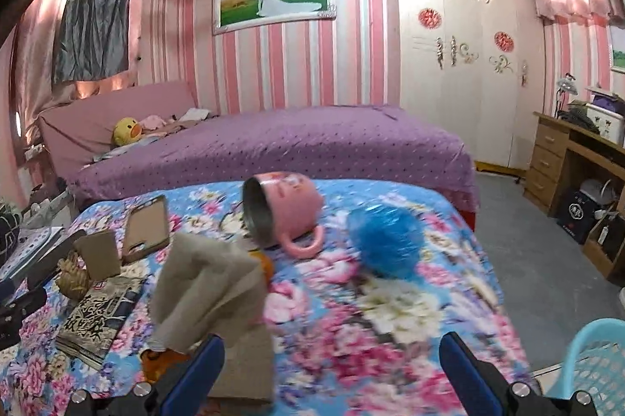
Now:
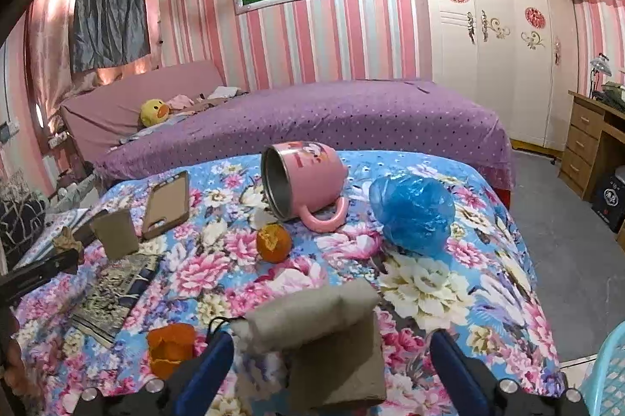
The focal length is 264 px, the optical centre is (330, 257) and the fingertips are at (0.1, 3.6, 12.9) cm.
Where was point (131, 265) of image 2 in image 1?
[114, 287]
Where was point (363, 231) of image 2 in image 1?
[341, 257]
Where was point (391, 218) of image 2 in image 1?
[367, 245]
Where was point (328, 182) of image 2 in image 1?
[307, 210]
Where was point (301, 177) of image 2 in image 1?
[282, 207]
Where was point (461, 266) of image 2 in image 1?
[432, 286]
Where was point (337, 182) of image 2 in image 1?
[314, 211]
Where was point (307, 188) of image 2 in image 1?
[288, 217]
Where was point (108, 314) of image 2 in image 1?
[95, 336]
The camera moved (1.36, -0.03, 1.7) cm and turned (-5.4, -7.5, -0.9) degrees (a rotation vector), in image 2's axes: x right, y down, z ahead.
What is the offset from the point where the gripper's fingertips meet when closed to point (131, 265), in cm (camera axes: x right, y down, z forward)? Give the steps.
In image 1: (114, 287)
Lens distortion: too large to triangulate
Depth by eye ≈ 22.7 cm
Right of the camera ≈ -21.7 cm
Down from the camera ≈ 0.8 cm
Offset = (right, down, depth) - fingertips = (-21.7, 0.8, 22.7) - (0.1, 3.6, 12.9) = (-21.8, -2.8, 9.8) cm
Between the fingers? no
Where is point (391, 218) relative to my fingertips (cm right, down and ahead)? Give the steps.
In image 1: (367, 245)
Lens distortion: too large to triangulate
Depth by eye ≈ 18.1 cm
Right of the camera ≈ 4.3 cm
Down from the camera ≈ -2.8 cm
Offset = (right, down, depth) - fingertips = (4.3, -2.8, 18.1) - (0.1, 3.6, 12.9) = (4.2, -6.4, 5.2) cm
Between the fingers? no
